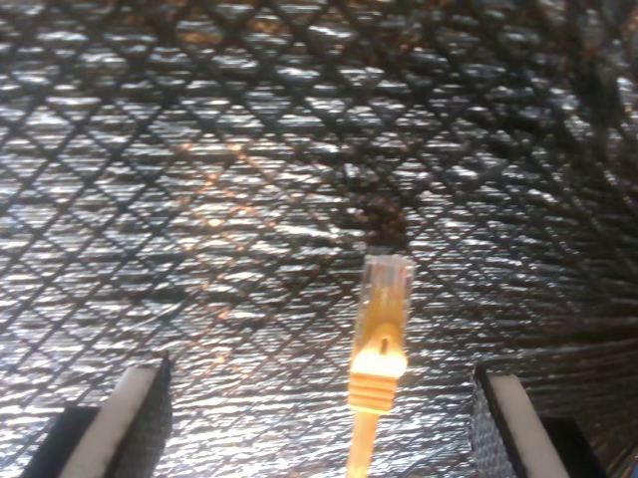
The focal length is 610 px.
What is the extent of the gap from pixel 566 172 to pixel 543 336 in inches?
1.91

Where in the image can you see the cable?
(378, 339)

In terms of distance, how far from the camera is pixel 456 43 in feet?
0.398

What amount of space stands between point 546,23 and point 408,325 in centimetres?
7.8

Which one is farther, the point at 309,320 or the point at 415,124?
the point at 309,320

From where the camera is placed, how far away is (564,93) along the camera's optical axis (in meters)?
0.129

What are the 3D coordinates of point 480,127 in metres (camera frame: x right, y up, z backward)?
(0.033, 0.023, -0.131)

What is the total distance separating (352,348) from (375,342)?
18 mm

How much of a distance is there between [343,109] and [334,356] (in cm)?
6.7

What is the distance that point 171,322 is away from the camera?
150 mm

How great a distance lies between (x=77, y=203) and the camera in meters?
0.132

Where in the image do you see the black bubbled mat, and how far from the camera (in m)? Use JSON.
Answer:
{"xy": [199, 198], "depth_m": 0.134}

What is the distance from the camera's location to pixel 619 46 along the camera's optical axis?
0.125 meters

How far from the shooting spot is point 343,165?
0.436 feet

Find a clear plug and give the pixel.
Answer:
(387,277)

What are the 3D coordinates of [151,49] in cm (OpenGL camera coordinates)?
(-3.3, 3.6, -11.7)

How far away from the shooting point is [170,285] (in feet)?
0.475

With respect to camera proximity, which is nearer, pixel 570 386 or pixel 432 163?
pixel 432 163

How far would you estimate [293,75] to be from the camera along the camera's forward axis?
0.399ft

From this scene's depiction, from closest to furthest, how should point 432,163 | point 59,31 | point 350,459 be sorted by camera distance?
point 59,31 → point 432,163 → point 350,459
